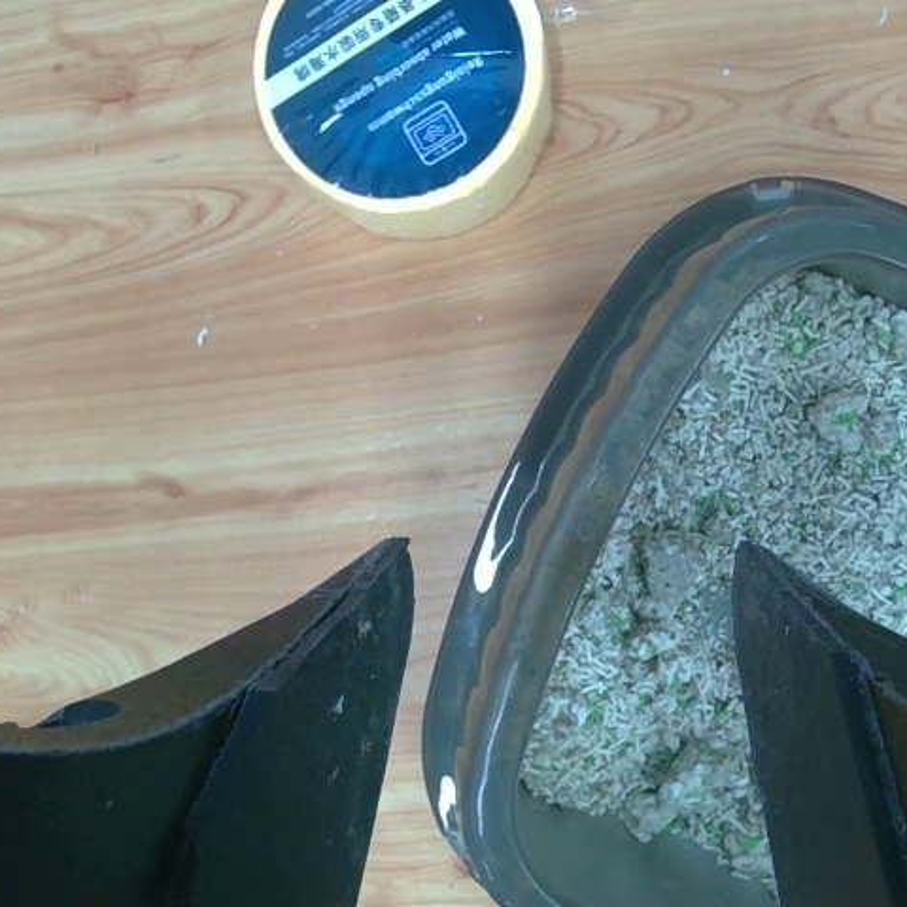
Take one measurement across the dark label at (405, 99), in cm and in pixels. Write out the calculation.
Real span ≈ 9.1 cm
Edge pixels: (267, 99), (518, 99)
Span in pixels = 518 - 267 = 251 px
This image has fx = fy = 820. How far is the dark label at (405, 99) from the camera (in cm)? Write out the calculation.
Distance from the camera = focal length · real span / span in pixels = 820 · 9.1 / 251 = 29.7 cm
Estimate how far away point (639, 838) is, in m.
0.313
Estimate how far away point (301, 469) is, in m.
0.332
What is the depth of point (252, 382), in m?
0.333
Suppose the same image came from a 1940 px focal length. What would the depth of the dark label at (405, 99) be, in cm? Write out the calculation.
Distance from the camera = focal length · real span / span in pixels = 1940 · 9.1 / 251 = 70.3 cm
